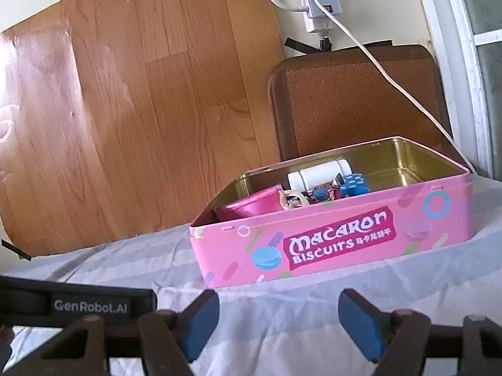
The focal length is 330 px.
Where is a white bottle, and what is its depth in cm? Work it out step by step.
Location: (303, 180)
Endpoints: (289, 184), (350, 166)
Size in the image = √((350 − 289)² + (184 − 166)²) = 64 px
Actual size ≈ 10.8 cm
Depth = focal length × actual size / size in the image = 330 × 10.8 / 64 = 55.7 cm
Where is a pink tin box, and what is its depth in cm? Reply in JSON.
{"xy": [417, 206], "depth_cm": 30.3}
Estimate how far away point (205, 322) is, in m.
0.109
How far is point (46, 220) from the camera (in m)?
0.635
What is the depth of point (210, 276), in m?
0.349
